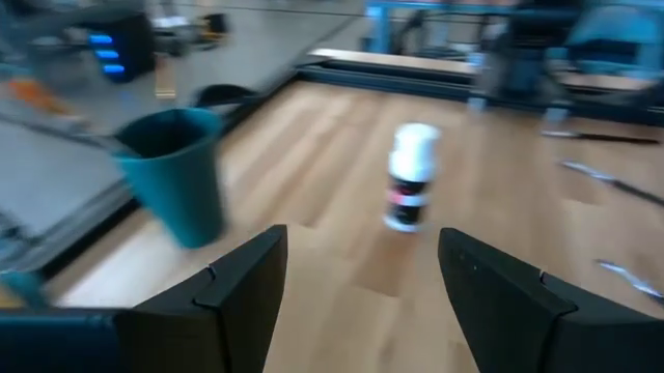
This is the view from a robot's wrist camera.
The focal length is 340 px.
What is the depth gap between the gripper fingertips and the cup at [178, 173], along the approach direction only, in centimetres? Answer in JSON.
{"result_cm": 13.6}
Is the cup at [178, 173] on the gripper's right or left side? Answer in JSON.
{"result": "left"}
